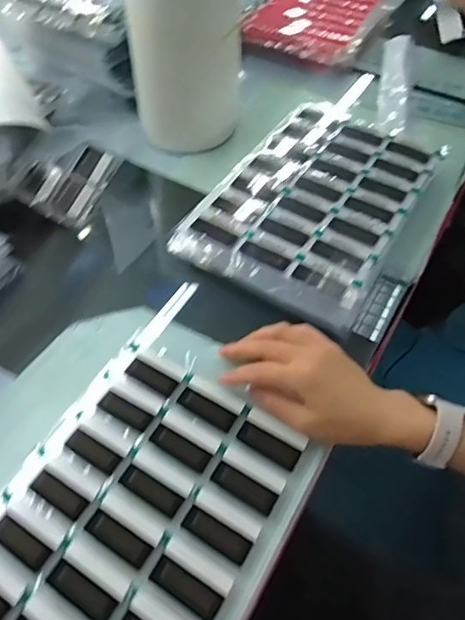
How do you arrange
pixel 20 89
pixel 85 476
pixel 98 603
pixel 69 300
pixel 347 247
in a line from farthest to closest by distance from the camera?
pixel 69 300, pixel 20 89, pixel 347 247, pixel 85 476, pixel 98 603

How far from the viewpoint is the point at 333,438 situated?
0.427 m

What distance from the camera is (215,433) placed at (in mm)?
439

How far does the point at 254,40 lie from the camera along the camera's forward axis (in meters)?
0.817

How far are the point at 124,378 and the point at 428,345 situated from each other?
763mm

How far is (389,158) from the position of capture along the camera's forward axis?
0.631 meters

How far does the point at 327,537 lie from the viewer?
618mm

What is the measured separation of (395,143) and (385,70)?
0.262 metres

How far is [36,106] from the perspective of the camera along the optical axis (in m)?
0.598

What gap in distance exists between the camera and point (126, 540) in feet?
1.273

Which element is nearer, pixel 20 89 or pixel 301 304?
pixel 301 304

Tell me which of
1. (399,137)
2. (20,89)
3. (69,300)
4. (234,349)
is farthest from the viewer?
(69,300)

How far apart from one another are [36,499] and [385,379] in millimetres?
903

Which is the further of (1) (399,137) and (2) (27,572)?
(1) (399,137)

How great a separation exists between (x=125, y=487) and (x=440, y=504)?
418 mm

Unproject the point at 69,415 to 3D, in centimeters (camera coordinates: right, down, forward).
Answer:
(-14.3, 9.2, 44.7)

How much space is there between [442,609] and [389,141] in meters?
0.545

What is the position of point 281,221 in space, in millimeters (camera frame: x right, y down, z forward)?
(53, -98, 556)

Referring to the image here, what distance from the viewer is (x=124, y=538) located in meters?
0.389

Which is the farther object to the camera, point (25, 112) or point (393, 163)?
point (393, 163)

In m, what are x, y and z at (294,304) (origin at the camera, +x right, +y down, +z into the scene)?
(0.061, -0.006, 0.510)

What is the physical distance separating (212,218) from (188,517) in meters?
0.299

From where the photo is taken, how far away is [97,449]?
0.428m
